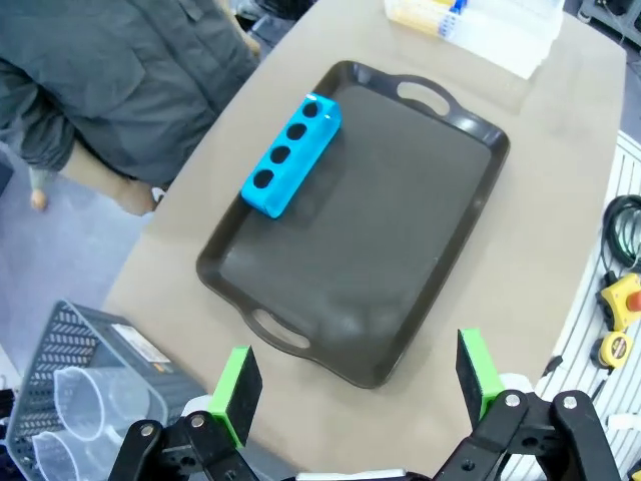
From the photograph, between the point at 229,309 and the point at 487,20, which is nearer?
the point at 229,309

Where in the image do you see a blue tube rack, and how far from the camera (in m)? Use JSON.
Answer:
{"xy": [290, 155], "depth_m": 0.444}

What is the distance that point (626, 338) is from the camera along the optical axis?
18.06 inches

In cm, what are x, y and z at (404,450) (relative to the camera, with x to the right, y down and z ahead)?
(10.2, 25.6, 40.0)

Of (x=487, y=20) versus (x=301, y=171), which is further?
(x=487, y=20)

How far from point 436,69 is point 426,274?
1.082ft

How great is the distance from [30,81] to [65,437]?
1.740 ft

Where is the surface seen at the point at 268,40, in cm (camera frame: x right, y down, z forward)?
(-26.8, -102.4, 160.6)

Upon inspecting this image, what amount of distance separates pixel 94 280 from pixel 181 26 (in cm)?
148.2

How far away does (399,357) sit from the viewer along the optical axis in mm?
400

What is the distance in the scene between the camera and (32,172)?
1.631 metres

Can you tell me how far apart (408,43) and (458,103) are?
0.541 ft

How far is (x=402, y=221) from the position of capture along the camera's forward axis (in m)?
0.464

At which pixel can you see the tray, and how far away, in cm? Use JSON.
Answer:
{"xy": [401, 200], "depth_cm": 47.1}

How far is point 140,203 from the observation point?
2.659 ft

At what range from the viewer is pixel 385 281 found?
0.451 m

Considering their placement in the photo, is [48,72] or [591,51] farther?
[591,51]

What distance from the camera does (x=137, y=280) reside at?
1.652 ft

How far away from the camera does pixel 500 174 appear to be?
1.527 feet
